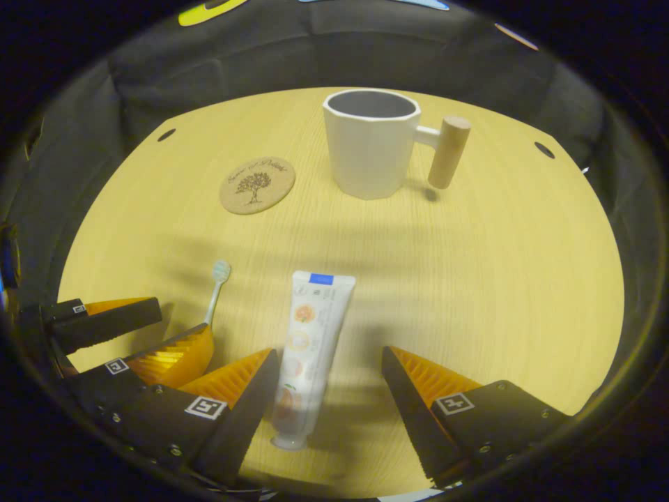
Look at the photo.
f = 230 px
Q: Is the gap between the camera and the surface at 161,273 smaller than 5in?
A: No.
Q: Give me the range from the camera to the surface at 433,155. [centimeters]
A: 24.7cm.
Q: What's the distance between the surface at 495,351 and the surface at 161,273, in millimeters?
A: 323mm.
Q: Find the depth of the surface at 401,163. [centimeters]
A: 17.4cm.
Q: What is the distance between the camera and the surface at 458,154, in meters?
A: 0.139m.
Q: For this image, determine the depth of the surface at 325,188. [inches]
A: 8.7in.
